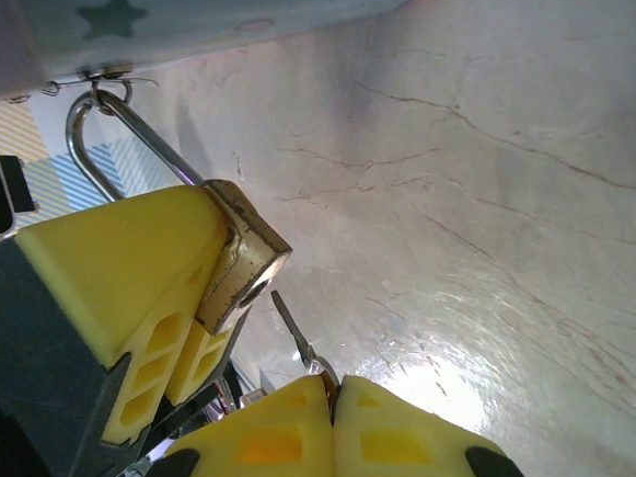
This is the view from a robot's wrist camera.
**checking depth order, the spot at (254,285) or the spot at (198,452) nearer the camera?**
the spot at (198,452)

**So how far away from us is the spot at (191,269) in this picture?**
91 mm

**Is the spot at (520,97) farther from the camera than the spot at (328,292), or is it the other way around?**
the spot at (328,292)

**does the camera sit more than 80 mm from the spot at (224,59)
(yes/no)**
yes

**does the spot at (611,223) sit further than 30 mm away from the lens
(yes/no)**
yes

